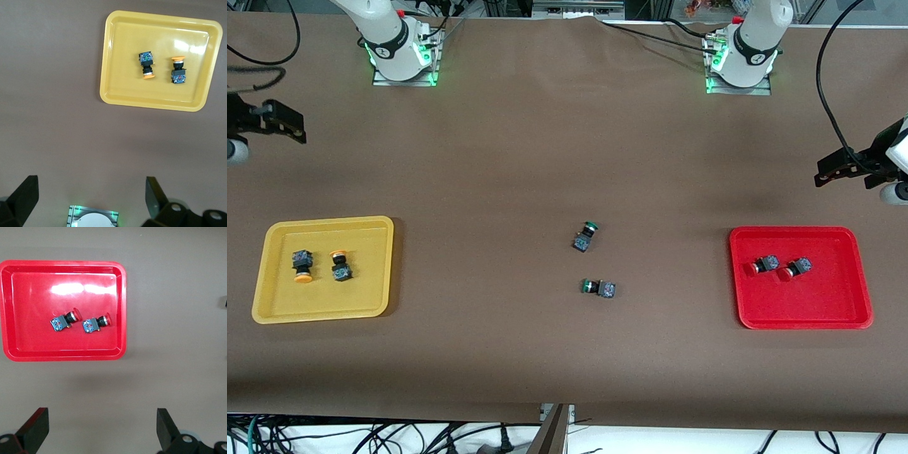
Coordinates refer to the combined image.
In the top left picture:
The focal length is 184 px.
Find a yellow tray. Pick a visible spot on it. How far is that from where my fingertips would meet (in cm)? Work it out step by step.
Where the fingertips would meet: at (93, 181), depth: about 16.4 cm
Yellow tray: at (128, 47), depth: about 55.1 cm
Ahead = object depth - fingertip depth = 55.1 - 16.4 = 38.7 cm
Right of the fingertips: about 7.9 cm
Down from the fingertips: about -26.1 cm
Distance = sqrt(ahead^2 + right^2 + down^2) = sqrt(38.7^2 + 7.9^2 + (-26.1)^2) = 47.3 cm
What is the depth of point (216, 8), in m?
0.518
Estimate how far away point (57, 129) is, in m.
0.622
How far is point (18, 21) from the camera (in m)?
0.530
